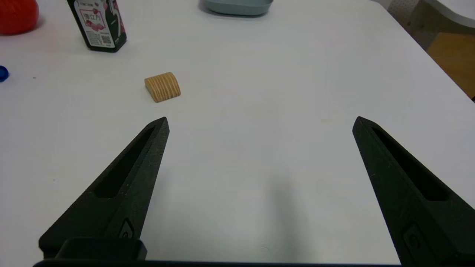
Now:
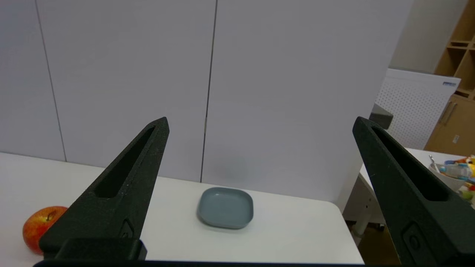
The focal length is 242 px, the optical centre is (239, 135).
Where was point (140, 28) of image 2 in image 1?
out of view
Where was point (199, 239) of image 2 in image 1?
[206, 25]
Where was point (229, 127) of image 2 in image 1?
out of view
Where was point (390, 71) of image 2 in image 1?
out of view
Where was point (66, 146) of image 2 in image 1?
out of view
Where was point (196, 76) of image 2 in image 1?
out of view
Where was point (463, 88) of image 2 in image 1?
out of view
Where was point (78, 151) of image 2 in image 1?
out of view
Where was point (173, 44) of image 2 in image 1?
out of view
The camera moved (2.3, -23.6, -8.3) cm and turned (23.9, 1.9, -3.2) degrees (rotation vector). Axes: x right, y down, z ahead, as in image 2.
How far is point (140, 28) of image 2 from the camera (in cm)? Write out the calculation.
Same point in image 1: out of view, so can't triangulate
Depth by eye ≈ 53.2 cm
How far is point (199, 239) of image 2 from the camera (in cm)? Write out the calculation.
Same point in image 1: (206, 25)
Lens distortion: small
With the camera's turn undone = (206, 25) rotated by (-23.9, -1.9, 3.2) degrees = (204, 131)
Parallax in y = 131 − 239 = -108 px
Pixels from centre = 131 − 135 = -4 px
Depth = (focal length × move down − pixels from centre × move ahead) ÷ parallax = (242 × (-23.6) − (-4) × (-8.3)) ÷ (-108) = (-5711.2 − 33.2) ÷ (-108) = -5744.4 ÷ (-108) = 53.2 cm
